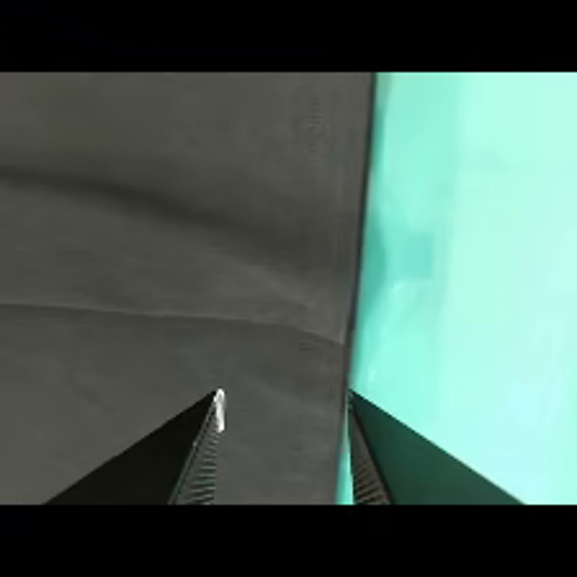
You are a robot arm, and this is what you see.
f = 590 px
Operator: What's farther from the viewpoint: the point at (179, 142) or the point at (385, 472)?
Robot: The point at (179, 142).
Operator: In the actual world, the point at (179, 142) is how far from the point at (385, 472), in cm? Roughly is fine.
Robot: 19 cm.
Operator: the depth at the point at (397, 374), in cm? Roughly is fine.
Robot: 30 cm.
